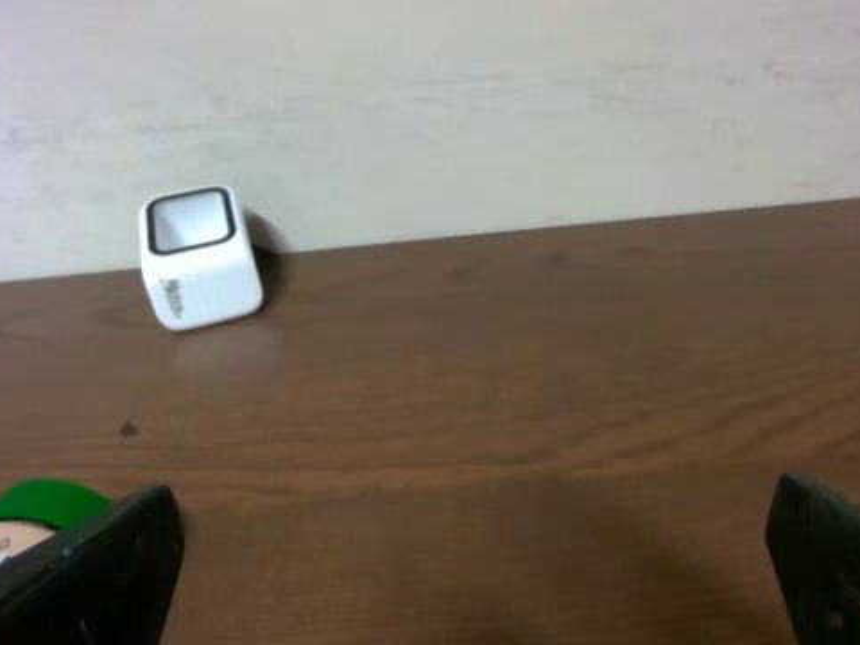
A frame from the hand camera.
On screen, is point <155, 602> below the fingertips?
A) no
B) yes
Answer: B
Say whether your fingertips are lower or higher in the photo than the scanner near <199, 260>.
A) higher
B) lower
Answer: B
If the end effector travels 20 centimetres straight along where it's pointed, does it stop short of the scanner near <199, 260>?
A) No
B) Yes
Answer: B
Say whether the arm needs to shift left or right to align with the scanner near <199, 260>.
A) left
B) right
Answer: A
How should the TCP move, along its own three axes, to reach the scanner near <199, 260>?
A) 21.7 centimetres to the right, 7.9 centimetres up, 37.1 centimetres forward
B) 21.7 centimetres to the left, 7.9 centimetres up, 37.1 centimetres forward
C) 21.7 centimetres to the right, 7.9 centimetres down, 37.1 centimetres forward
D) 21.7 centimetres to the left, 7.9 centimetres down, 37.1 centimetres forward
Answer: D
